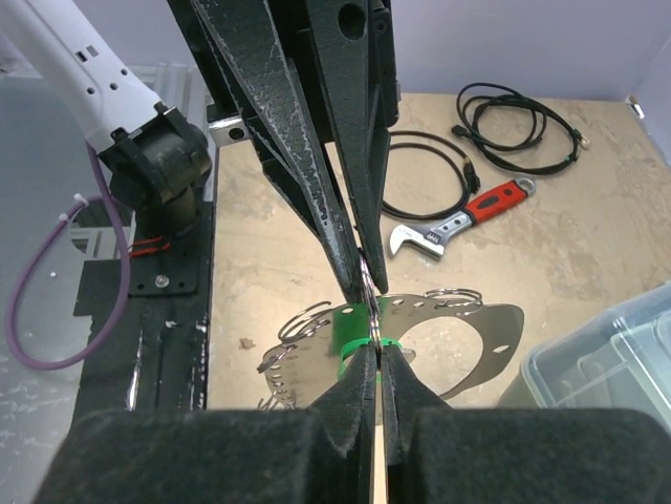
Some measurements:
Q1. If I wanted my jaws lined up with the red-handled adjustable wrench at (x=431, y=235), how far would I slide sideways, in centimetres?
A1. Close to 6.0 centimetres to the right.

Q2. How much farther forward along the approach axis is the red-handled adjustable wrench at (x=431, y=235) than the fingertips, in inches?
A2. About 13.1 inches along the axis.

